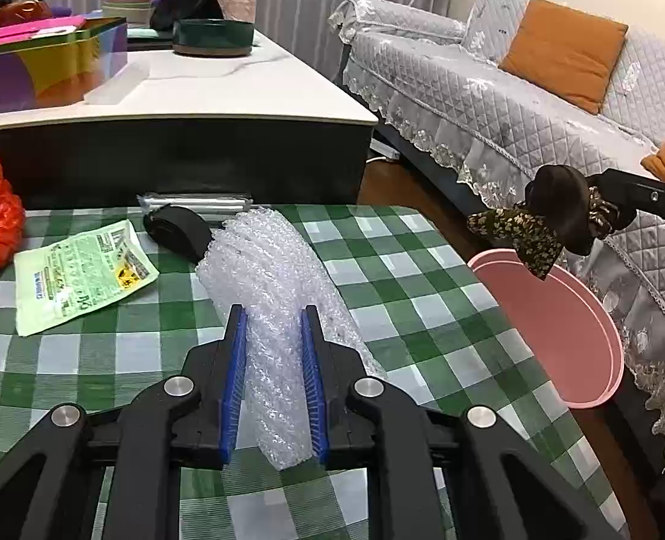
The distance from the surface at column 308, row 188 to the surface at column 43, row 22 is 40 cm.
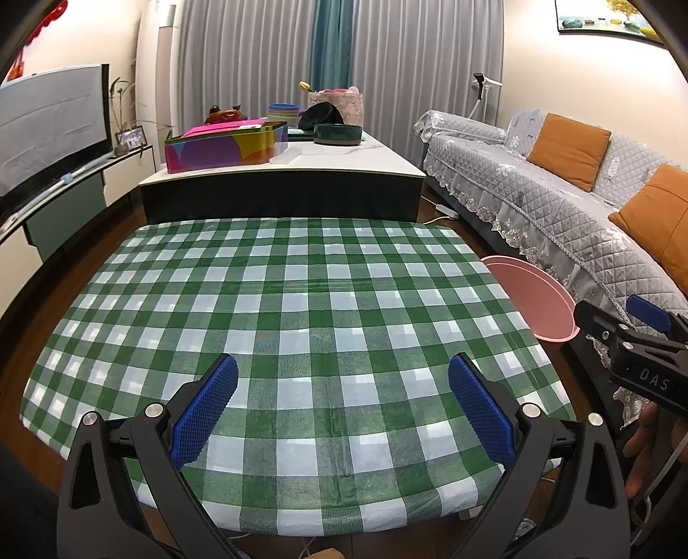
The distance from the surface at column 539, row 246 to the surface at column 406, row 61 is 196 cm.
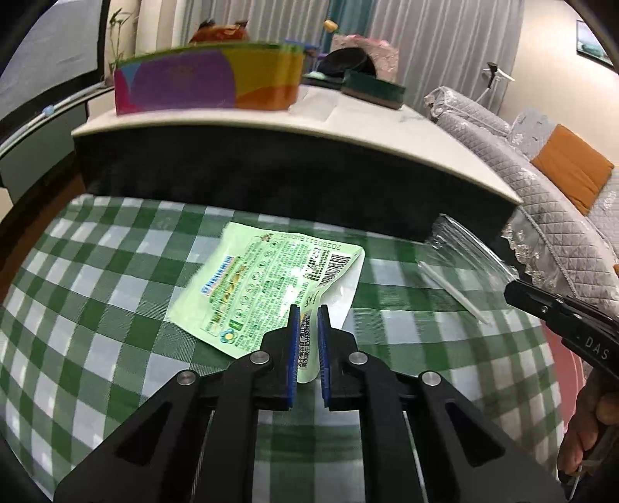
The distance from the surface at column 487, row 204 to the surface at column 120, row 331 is 37 cm.
